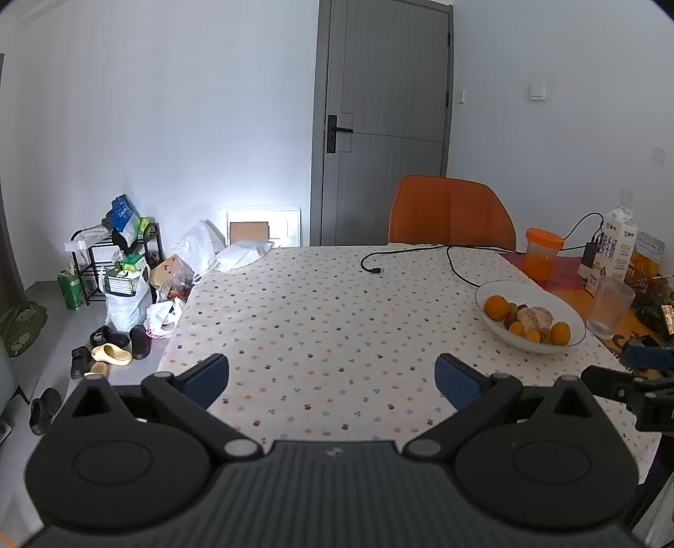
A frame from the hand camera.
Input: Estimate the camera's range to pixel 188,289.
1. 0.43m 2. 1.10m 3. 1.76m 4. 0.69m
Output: 3
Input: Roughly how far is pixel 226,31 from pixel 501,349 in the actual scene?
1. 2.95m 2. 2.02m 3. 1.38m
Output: 2
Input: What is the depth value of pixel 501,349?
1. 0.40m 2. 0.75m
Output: 1
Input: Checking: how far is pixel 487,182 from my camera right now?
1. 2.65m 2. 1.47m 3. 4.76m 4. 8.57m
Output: 2
